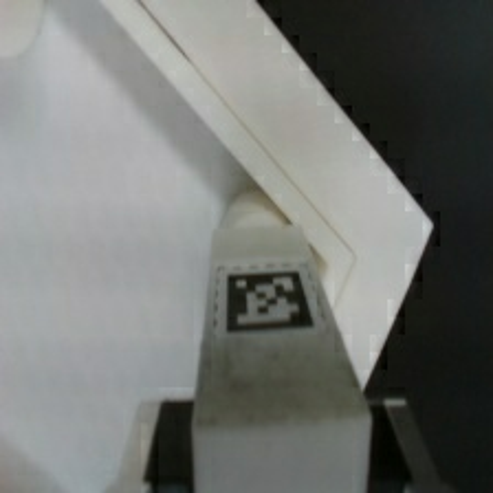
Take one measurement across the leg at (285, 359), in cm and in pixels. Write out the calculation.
Real span ~ 2.9 cm
Opposite edges: (201, 359), (348, 359)
Apparent span = 348 - 201 = 147 px
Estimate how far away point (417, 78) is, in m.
0.145
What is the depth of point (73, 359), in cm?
15.5
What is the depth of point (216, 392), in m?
0.062
